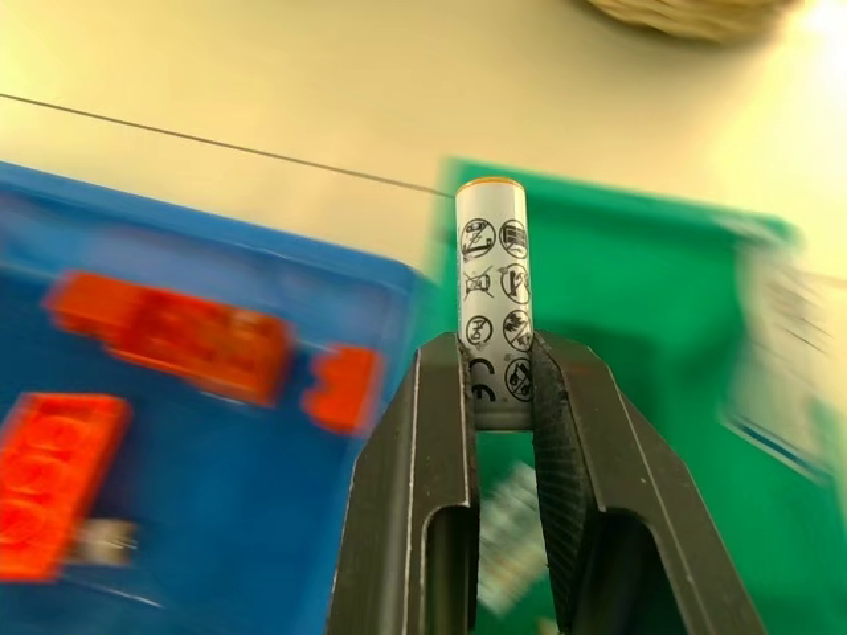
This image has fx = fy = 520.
[INFO] the battery real width: 0.5 inches
